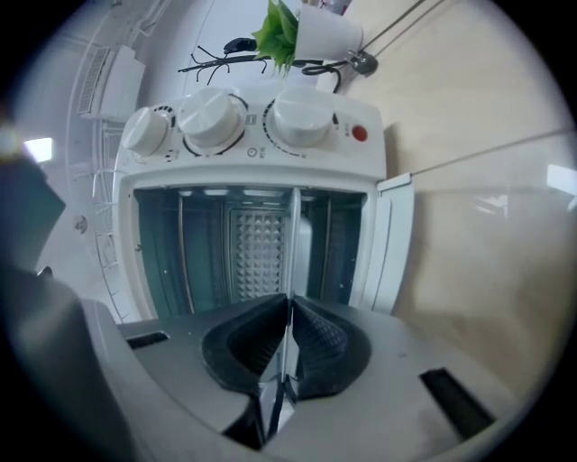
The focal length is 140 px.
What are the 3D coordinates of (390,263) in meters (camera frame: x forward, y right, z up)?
(0.080, 0.071, -0.026)

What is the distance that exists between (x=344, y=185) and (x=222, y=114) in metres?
0.10

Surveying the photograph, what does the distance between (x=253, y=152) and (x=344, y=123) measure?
72 mm

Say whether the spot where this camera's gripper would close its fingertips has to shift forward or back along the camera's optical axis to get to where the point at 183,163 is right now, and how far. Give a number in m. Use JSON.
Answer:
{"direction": "back", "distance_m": 0.023}

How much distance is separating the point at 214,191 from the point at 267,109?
8.7 cm

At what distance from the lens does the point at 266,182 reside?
10.4 cm

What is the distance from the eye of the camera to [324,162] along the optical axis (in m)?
0.09

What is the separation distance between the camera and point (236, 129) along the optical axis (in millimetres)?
80

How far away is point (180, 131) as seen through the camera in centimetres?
7.5

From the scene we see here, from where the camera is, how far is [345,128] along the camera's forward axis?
0.278ft

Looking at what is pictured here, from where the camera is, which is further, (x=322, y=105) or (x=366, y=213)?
(x=366, y=213)

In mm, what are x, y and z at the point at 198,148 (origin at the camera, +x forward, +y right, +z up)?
(79, -64, 55)

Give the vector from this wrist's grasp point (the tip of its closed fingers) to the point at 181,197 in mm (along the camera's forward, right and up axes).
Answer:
(26, -118, 86)

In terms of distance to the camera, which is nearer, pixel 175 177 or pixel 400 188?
pixel 400 188

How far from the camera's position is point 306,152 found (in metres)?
0.09

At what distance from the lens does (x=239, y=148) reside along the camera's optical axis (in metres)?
0.08

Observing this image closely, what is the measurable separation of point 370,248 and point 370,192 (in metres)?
0.04

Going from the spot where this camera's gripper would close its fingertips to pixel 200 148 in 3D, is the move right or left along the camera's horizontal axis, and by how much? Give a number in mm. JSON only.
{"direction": "left", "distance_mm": 56}

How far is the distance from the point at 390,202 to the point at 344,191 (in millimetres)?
42

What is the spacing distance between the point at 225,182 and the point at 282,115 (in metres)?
0.07

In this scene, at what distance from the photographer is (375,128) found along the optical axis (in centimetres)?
8.6

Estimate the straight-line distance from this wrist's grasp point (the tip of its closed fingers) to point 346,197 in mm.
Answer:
103

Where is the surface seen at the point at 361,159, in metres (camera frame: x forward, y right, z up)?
(0.088, 0.054, 0.049)

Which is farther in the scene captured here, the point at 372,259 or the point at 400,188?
the point at 372,259

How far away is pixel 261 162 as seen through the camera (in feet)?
0.32
